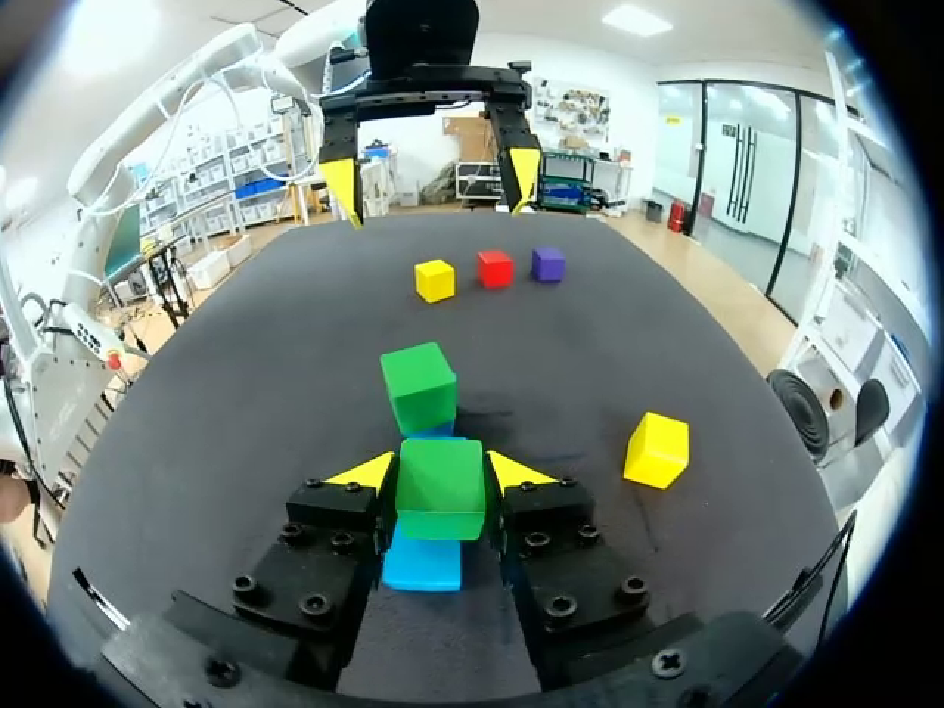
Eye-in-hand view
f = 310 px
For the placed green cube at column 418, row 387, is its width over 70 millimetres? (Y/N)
N.
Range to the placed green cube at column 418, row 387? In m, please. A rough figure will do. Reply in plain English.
Seen from the camera, the placed green cube at column 418, row 387 lies at a depth of 0.14 metres.
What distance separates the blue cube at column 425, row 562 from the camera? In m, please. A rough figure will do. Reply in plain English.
The camera sees the blue cube at column 425, row 562 at a depth of 0.10 metres.
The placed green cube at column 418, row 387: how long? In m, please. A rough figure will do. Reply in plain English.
The longest visible dimension of the placed green cube at column 418, row 387 is 0.04 metres.
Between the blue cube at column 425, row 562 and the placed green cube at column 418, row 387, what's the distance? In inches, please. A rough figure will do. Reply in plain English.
The distance of the blue cube at column 425, row 562 from the placed green cube at column 418, row 387 is about 3 inches.
